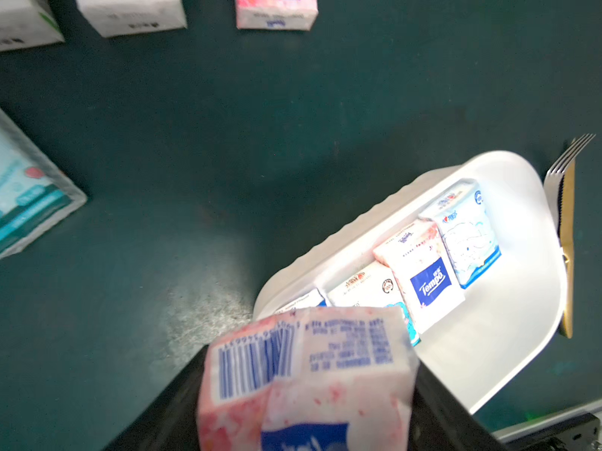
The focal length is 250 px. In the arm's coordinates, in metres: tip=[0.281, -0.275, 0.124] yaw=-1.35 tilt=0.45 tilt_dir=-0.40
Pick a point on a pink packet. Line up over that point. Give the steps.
Pink packet: pixel (309, 352)
Where the gripper would land: (307, 362)
Error right in the picture: about -0.008 m
Error up in the picture: about 0.021 m
Picture right, in the arm's axes = (cos(yaw), sin(yaw)) = (cos(-1.35), sin(-1.35)) = (0.219, -0.976)
Picture up, in the arm's axes = (-sin(yaw), cos(yaw)) = (0.976, 0.219)
Move = error right * picture right + error up * picture up = -0.008 * (0.219, -0.976) + 0.021 * (0.976, 0.219) = (0.019, 0.012) m
Target = tip + move = (0.281, -0.275) + (0.019, 0.012) = (0.300, -0.263) m
Distance to move = sqrt(0.019^2 + 0.012^2) = 0.022 m
Lined up to begin with (within 0.02 m)? 0.022 >= 0.02, so no
